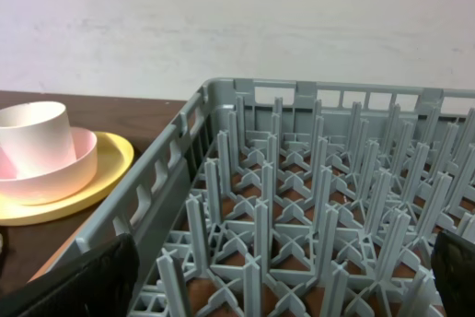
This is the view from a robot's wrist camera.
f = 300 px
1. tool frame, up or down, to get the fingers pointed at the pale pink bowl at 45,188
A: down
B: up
A: down
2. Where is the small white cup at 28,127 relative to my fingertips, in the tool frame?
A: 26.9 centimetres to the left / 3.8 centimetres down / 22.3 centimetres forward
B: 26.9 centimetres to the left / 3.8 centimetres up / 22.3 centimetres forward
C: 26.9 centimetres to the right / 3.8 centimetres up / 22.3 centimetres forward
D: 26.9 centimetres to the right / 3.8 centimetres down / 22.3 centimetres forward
A: 26.9 centimetres to the left / 3.8 centimetres down / 22.3 centimetres forward
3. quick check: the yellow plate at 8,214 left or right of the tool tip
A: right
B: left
B: left
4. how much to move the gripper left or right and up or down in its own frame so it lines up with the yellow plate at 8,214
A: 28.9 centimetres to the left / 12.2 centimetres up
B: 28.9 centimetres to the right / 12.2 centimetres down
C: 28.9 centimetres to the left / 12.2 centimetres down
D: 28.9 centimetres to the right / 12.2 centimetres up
C: 28.9 centimetres to the left / 12.2 centimetres down
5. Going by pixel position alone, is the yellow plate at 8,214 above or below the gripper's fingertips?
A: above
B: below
A: above
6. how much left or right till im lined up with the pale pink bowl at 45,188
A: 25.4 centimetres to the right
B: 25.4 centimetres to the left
B: 25.4 centimetres to the left
